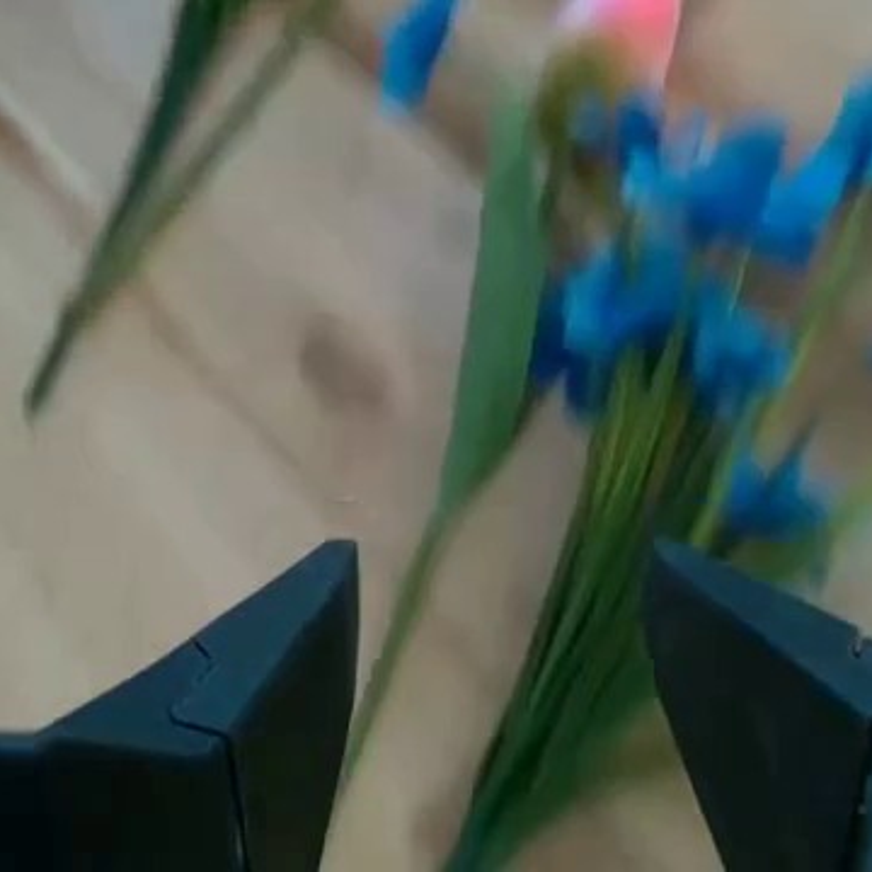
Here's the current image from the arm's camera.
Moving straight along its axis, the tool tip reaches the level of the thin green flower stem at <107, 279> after 159 mm.
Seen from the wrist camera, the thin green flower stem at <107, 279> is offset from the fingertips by 117 mm left.
